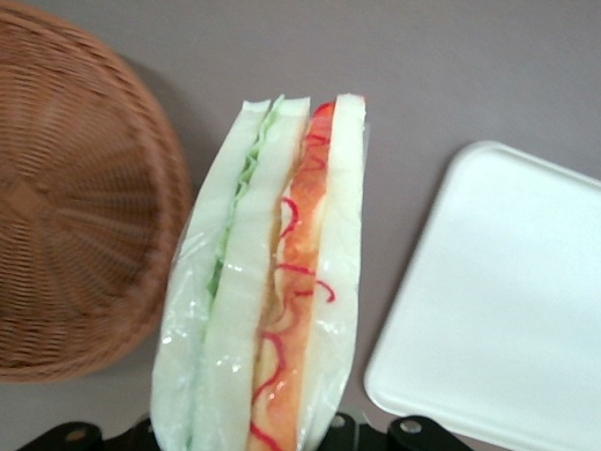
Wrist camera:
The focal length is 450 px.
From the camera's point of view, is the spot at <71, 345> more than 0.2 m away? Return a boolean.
true
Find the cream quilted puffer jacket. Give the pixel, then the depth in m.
I can't tell, because I don't see any cream quilted puffer jacket.
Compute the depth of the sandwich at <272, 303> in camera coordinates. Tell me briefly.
Approximately 0.120 m.
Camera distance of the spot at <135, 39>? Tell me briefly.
0.370 m.
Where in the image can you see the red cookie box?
I can't find the red cookie box in this picture.
